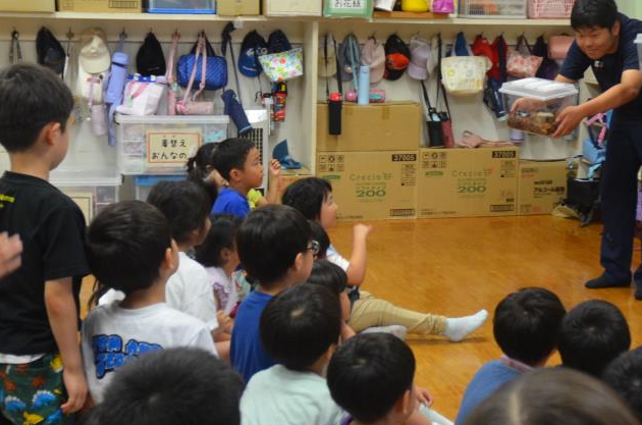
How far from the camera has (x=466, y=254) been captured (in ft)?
18.6

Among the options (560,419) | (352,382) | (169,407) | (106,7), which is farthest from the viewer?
(106,7)

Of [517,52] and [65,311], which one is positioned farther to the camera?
[517,52]

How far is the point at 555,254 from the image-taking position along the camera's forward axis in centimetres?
568

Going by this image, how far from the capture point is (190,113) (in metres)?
6.40

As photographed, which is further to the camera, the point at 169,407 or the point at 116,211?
the point at 116,211

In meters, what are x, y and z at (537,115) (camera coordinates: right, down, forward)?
(1.06, -0.47, 5.31)

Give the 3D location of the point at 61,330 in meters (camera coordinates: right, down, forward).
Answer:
(-0.52, 0.24, 2.26)

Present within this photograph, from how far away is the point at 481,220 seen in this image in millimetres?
6627

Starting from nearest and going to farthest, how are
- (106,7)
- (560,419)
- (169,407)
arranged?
(560,419) < (169,407) < (106,7)

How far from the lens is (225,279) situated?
11.0 feet

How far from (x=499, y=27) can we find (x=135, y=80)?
2277 millimetres

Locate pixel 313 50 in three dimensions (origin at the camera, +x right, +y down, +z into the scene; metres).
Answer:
(-0.04, -0.95, 6.46)

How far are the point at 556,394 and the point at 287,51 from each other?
5881 mm

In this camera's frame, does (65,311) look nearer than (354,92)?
Yes

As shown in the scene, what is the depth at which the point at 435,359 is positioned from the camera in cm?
402

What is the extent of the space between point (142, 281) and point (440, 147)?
14.9ft

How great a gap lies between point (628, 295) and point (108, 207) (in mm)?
3122

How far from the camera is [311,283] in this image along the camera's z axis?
8.11 ft

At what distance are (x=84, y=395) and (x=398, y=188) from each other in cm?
443

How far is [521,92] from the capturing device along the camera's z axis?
18.1 ft

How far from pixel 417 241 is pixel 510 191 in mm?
1053

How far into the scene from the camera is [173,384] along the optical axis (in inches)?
54.4
